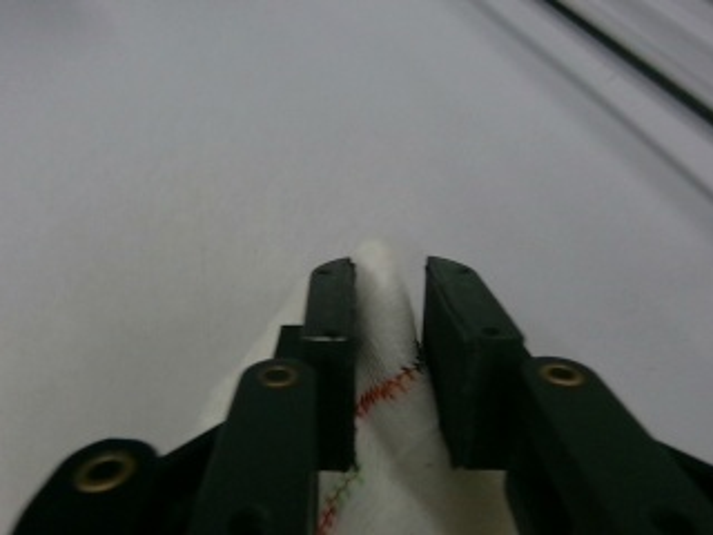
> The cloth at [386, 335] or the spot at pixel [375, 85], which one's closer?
cloth at [386, 335]
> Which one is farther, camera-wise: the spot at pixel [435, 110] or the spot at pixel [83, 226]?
spot at pixel [435, 110]
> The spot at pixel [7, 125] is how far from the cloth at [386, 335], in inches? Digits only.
6.5
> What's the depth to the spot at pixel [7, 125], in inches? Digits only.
6.7
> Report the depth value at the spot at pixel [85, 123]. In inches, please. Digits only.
6.8
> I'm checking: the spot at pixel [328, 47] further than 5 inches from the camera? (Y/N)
Y
